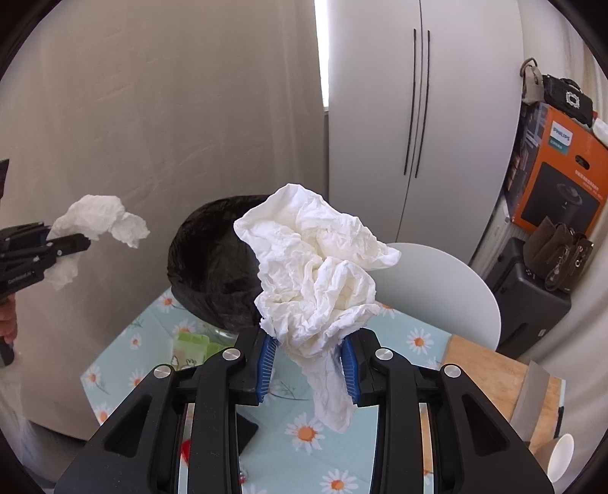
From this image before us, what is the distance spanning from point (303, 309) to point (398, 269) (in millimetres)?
434

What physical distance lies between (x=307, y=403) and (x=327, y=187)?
134.8 centimetres

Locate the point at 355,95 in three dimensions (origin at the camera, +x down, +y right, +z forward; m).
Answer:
(-0.804, 0.266, 0.985)

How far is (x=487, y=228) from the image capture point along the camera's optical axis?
972 millimetres

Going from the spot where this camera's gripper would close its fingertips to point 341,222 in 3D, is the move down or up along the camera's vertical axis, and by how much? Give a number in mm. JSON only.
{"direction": "up", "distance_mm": 50}

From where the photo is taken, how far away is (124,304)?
0.579 metres

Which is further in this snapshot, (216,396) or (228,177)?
(228,177)

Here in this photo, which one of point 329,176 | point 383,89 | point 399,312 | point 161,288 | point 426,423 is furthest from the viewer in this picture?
point 329,176

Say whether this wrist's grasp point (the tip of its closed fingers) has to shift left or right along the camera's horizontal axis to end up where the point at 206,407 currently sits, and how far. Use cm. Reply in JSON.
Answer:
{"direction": "left", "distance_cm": 2.9}

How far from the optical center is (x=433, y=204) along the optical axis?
110.6 cm

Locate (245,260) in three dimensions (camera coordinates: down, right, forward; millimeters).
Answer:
(18, -123, 493)

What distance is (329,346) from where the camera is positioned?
3.90 inches

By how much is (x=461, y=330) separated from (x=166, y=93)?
933mm

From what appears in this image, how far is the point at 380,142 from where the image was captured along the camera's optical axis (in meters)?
1.081

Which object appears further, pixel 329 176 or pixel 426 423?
pixel 329 176

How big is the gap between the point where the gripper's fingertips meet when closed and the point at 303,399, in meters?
0.274

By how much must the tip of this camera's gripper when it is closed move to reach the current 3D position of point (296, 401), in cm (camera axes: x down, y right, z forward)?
(20.0, -1.2, 18.9)

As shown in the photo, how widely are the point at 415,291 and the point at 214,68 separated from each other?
33.26 inches

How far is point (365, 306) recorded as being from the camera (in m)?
0.095

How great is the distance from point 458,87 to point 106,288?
1.526 m

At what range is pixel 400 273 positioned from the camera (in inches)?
18.74

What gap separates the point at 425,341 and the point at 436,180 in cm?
95.5

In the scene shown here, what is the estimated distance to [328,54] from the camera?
886mm

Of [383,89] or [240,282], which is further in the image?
[383,89]

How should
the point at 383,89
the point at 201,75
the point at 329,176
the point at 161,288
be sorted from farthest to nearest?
the point at 329,176 > the point at 383,89 > the point at 161,288 > the point at 201,75

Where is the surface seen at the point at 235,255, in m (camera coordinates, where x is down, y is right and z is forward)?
(0.005, -0.144, 0.485)

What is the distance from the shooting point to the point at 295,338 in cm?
9.6
